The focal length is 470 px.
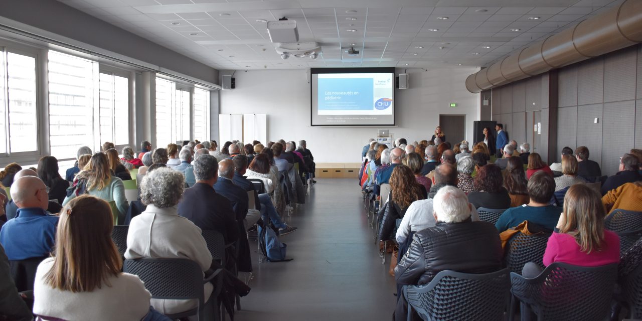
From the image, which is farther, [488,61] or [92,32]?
[488,61]

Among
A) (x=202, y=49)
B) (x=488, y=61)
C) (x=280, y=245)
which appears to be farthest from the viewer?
(x=488, y=61)

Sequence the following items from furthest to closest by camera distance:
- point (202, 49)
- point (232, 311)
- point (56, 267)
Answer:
point (202, 49), point (232, 311), point (56, 267)

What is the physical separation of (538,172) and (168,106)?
40.2 ft

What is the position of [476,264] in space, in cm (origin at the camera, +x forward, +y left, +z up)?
(250, -84, -56)

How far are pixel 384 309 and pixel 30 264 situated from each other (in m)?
2.62

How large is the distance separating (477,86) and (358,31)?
6604mm

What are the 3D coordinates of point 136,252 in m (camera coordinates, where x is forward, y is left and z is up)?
(2.64, 1.05, -0.52)

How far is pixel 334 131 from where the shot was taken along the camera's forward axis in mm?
17281

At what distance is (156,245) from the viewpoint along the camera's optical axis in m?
2.63

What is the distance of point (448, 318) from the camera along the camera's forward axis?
8.28ft

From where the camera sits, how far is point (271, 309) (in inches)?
155

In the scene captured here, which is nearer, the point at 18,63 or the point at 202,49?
the point at 18,63

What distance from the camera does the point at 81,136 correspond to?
9430mm

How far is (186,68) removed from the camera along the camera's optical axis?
46.2 ft

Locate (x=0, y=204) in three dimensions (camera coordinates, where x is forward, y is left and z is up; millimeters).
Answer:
(2939, 2026, -277)

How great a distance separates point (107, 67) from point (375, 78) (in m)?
9.09

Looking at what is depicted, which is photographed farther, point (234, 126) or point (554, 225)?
point (234, 126)

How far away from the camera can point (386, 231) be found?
4.41 metres

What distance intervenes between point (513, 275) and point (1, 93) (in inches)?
296

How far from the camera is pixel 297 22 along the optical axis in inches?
367

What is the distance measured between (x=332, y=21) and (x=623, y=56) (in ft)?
18.0

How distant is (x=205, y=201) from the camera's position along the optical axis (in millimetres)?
3539
